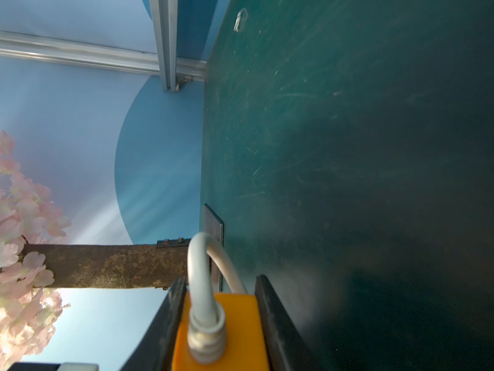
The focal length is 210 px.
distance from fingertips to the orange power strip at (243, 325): 24 millimeters
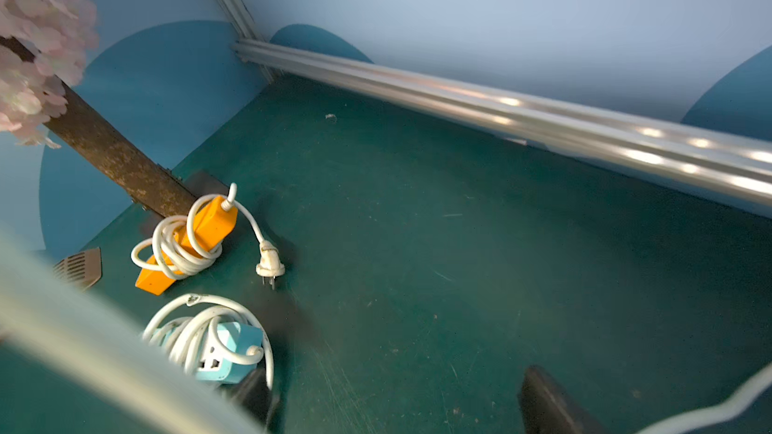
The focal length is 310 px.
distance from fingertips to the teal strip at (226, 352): 263 millimeters
